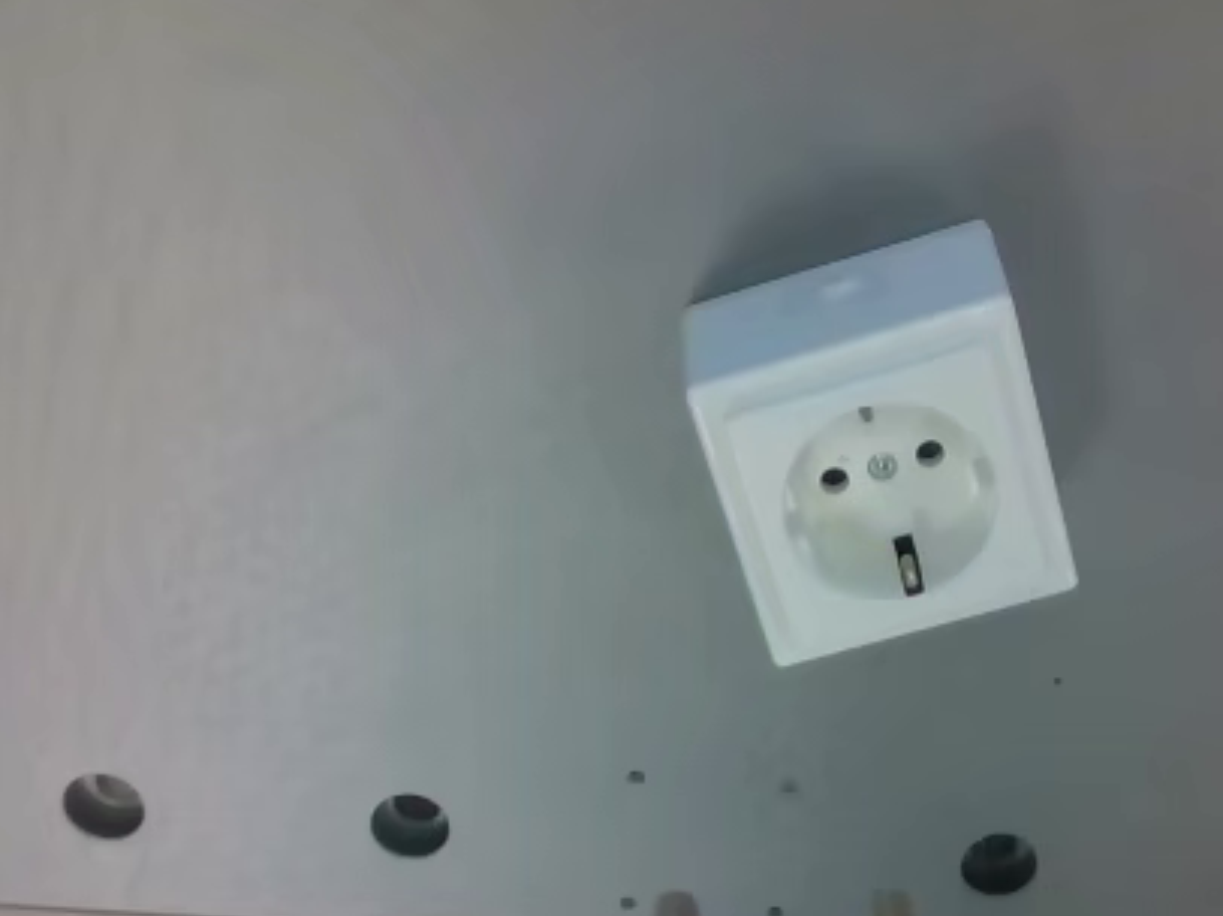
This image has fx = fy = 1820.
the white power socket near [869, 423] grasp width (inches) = 2.3
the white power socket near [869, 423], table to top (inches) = 2.0
